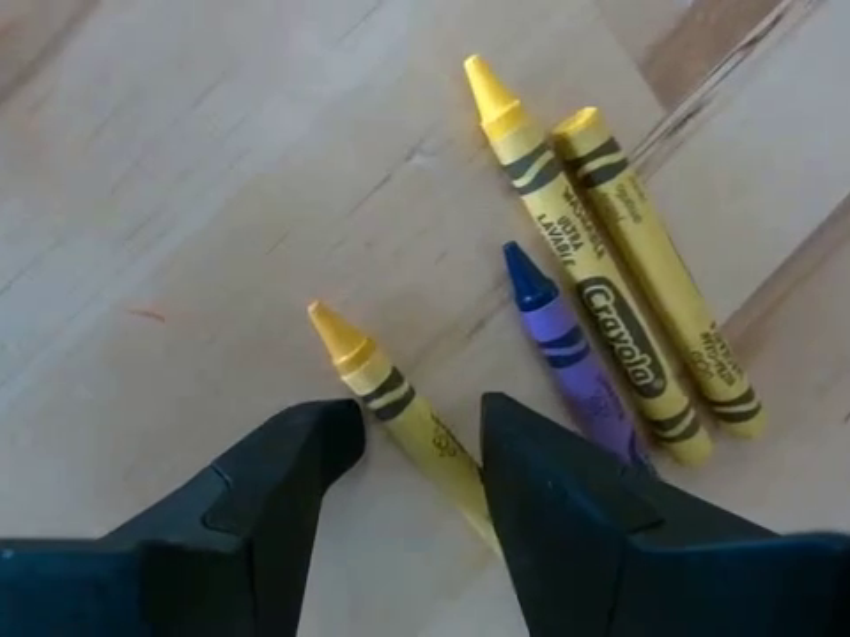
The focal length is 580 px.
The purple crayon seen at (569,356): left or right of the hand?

That's right.

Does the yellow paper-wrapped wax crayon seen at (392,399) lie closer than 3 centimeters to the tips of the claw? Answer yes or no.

yes

